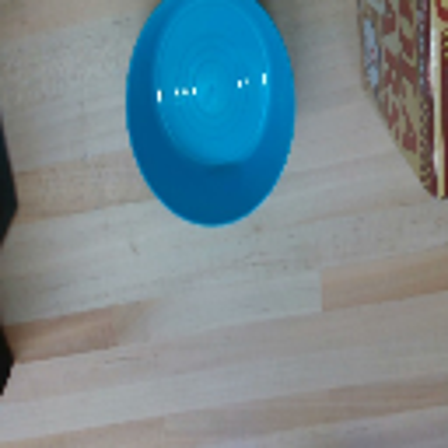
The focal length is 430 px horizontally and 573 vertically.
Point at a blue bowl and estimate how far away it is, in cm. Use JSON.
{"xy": [211, 103], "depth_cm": 37.4}
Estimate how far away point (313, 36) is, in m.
0.35
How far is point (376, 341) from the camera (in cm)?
43.4
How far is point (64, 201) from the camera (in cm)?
39.7
